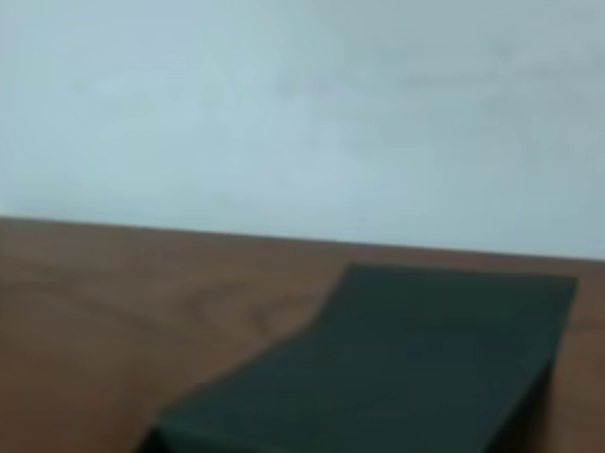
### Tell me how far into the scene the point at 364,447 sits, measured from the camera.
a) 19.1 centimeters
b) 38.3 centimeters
b)

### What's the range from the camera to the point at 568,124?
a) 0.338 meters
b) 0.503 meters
b)

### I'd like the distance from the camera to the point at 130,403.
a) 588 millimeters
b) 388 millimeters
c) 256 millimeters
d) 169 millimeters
a)

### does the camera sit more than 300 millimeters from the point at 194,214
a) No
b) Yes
b)

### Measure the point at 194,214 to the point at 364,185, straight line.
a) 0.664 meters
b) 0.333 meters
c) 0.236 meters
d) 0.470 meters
c)

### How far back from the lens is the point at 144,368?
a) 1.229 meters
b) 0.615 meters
b)

